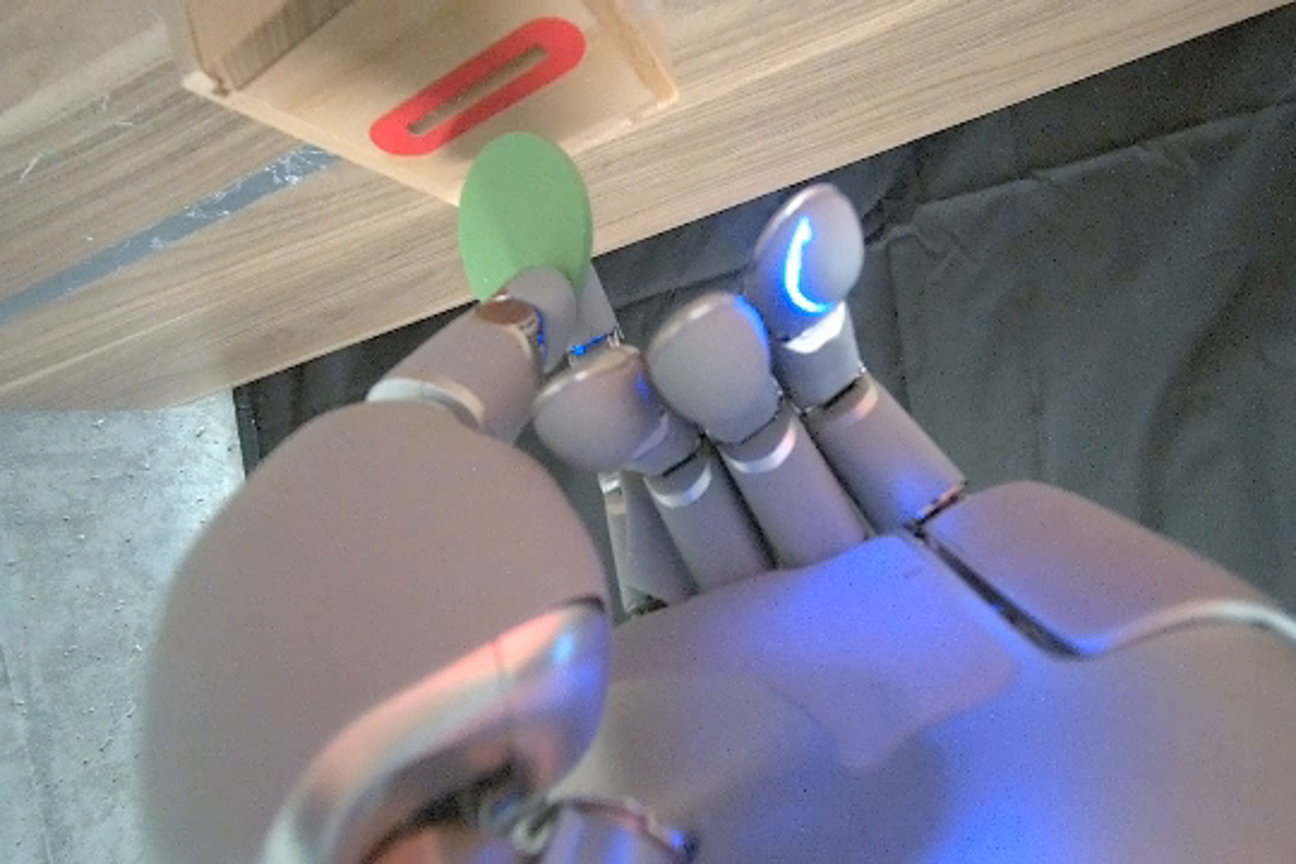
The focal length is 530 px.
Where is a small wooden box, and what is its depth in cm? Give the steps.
Location: (394, 80)
Endpoints: (217, 100), (668, 100)
Apparent span = 668 − 217 = 451 px
Physical span ≈ 11.6 cm
Depth = focal length × physical span / apparent span = 530 × 11.6 / 451 = 13.6 cm
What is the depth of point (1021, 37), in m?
0.35
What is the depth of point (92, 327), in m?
0.41
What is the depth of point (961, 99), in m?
0.41
